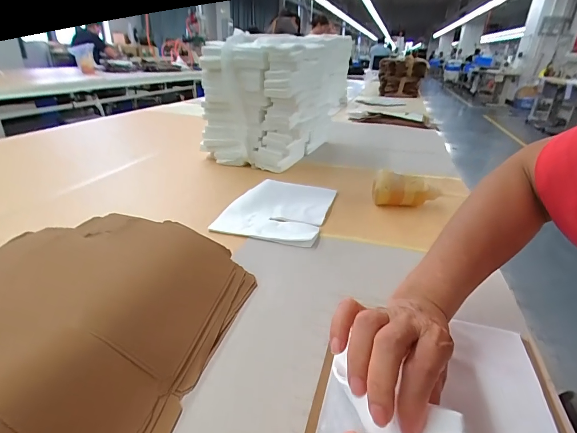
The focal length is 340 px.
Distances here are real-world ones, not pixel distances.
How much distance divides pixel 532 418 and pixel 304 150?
797mm

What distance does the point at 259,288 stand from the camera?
421mm

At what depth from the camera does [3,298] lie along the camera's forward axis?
31.0cm

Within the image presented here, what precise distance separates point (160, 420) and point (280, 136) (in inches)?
24.14

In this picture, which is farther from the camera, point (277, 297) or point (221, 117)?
point (221, 117)

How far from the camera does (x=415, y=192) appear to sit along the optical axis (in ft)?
2.044

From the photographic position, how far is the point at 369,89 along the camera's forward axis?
8.243ft

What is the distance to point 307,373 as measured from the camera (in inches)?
12.31

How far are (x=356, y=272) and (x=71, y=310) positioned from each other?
334mm

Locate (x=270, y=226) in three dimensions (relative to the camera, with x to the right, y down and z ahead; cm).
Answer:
(-3.0, 1.7, 56.2)

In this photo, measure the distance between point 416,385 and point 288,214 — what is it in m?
0.404

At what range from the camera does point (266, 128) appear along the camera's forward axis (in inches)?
30.45

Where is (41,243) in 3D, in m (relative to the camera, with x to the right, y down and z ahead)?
(-0.280, 0.030, 0.380)

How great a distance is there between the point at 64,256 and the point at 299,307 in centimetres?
26.4

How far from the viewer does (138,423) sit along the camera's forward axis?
0.258m

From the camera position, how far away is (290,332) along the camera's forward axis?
0.360m

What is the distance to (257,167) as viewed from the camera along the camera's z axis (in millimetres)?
817

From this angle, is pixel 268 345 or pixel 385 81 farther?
pixel 385 81

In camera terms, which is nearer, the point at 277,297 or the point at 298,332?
the point at 298,332

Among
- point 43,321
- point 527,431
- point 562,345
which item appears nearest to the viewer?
point 527,431

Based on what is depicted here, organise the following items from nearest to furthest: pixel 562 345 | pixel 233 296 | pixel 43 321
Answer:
pixel 43 321
pixel 233 296
pixel 562 345

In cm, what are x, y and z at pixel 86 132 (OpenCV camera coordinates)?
(-70.7, -29.3, 117.4)

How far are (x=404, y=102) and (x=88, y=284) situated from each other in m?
1.872
